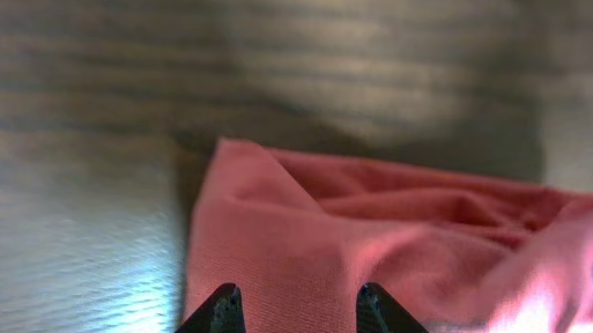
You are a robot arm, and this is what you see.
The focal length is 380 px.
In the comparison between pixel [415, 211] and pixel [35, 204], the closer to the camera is pixel [35, 204].
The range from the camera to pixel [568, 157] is 24 cm.
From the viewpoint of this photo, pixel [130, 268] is 16 cm away.
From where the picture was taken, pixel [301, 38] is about 18 cm away.
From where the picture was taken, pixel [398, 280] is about 15 cm away.
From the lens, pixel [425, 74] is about 20 cm away.
